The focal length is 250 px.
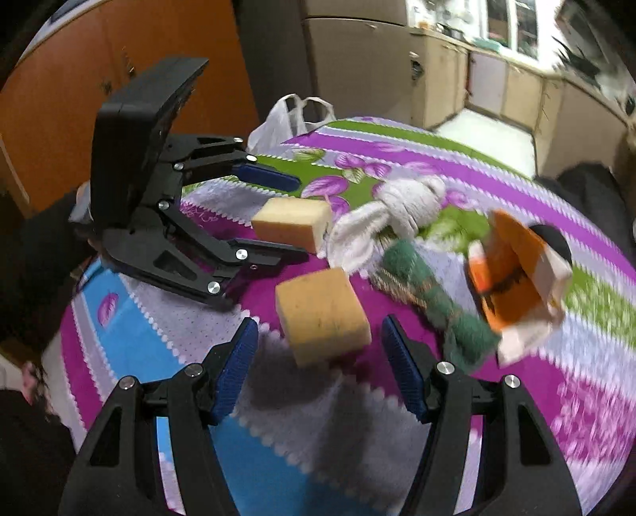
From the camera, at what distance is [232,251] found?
0.141 meters

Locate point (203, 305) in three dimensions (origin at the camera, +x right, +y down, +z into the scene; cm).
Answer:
(-8.7, 3.3, 16.6)

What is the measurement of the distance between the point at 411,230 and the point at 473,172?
0.548ft

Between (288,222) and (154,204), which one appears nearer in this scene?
(154,204)

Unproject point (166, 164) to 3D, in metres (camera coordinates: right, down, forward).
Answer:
(-0.104, -0.066, 0.132)

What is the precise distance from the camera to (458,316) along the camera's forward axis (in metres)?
0.117

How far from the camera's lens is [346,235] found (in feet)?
0.520

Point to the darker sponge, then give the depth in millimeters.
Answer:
[322, 313], 119 millimeters

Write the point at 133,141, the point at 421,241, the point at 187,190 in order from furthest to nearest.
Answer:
1. the point at 187,190
2. the point at 421,241
3. the point at 133,141

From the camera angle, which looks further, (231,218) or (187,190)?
(187,190)

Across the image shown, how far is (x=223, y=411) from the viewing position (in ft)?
0.211

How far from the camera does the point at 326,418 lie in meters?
0.111

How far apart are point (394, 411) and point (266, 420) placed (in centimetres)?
7.0

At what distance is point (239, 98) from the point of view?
64.8 centimetres

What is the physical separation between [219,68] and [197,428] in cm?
85.3

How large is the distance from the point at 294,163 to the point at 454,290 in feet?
0.763

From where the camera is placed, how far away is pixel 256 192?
252 mm

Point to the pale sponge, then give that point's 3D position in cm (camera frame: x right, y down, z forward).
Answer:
(292, 222), at (-2.0, -2.8, 17.0)

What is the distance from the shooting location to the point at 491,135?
1490 mm
